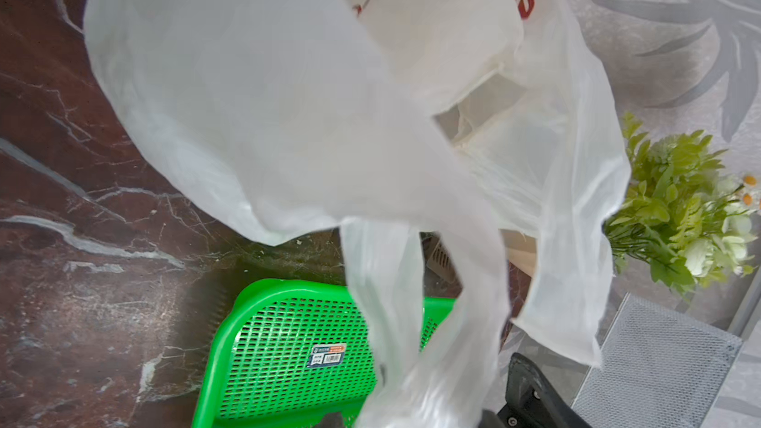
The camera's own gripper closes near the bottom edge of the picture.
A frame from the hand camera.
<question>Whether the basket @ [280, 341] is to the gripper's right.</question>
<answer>No</answer>
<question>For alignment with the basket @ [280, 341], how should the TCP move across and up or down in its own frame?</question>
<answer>Left 6.5 in, then down 7.2 in</answer>
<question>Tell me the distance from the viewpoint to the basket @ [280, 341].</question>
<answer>About 15.5 in</answer>
